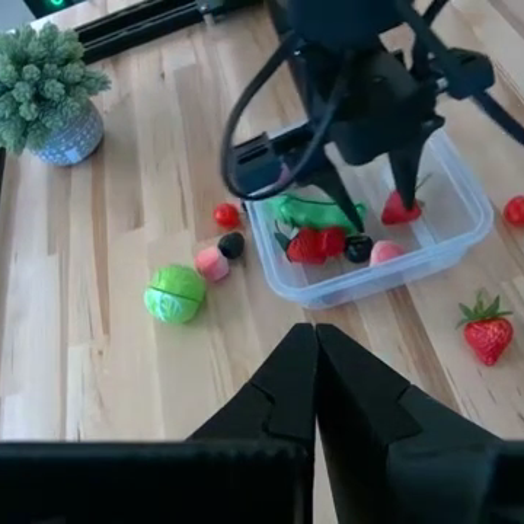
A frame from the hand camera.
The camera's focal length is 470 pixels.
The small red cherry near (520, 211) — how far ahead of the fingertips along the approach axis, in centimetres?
Approximately 27.2 cm
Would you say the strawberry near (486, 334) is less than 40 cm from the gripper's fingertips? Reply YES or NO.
YES
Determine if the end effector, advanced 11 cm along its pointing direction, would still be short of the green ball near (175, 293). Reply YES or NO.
YES
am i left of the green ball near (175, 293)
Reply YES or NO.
NO
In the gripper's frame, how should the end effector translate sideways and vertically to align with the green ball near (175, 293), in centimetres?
Left by 10.0 cm / down by 10.4 cm
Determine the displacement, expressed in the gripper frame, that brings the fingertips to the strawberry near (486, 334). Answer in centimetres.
Right by 13.3 cm / down by 10.0 cm / forward by 19.4 cm
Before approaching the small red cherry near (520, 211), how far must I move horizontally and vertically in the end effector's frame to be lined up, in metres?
Right by 0.182 m / down by 0.031 m
